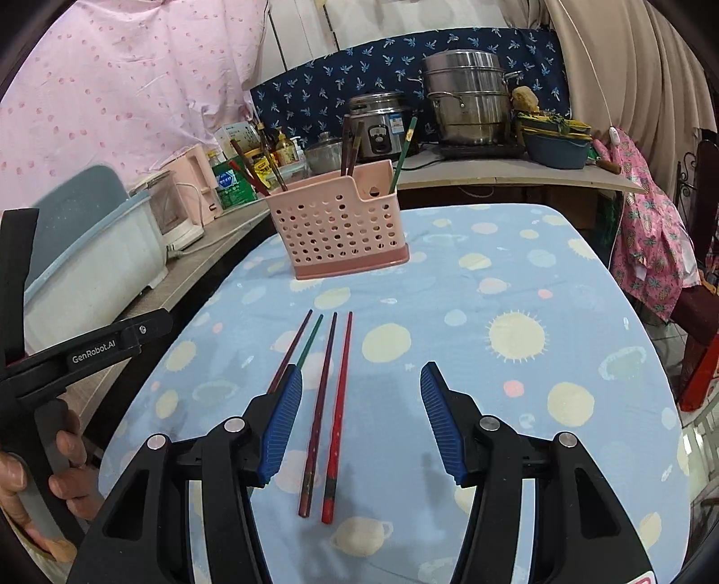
farther from camera (the brown chopstick at pixel (x=318, y=414) vs the surface at (x=295, y=276)) ... The surface at (x=295, y=276).
range to the surface at (x=437, y=92) ... 632 millimetres.
camera depth of the surface at (x=478, y=136) ... 682 millimetres.
3D distance between the brown chopstick at pixel (x=318, y=414) and the surface at (x=292, y=311) ... 175 millimetres.
the surface at (x=443, y=313) range from camera ... 302 millimetres.
camera-to-surface at (x=280, y=476) distance ... 195 millimetres.
